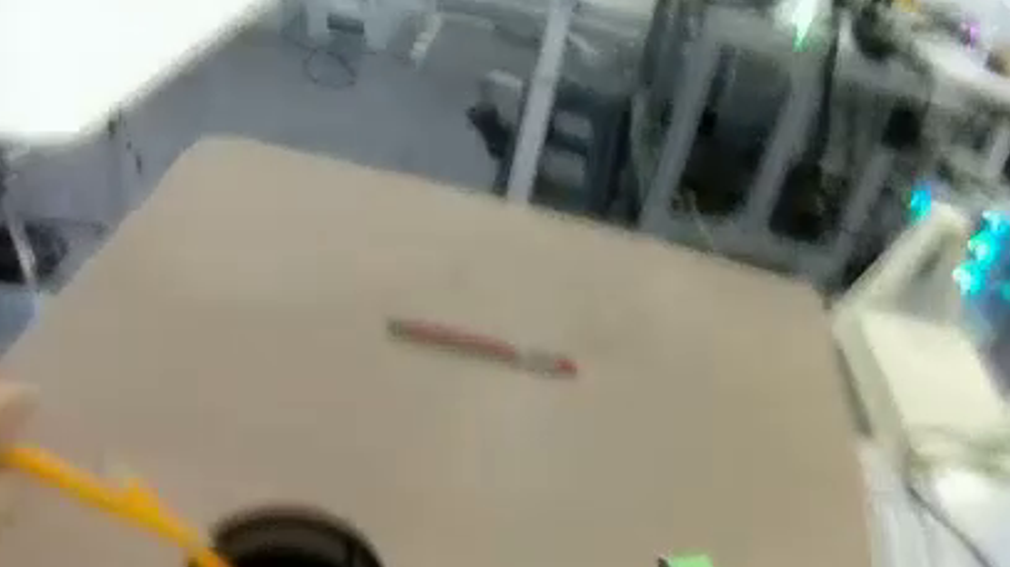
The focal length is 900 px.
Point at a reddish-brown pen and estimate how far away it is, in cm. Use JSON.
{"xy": [481, 347], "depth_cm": 64.0}
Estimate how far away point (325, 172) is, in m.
0.807
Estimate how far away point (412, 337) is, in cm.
64.2
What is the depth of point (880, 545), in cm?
71.8
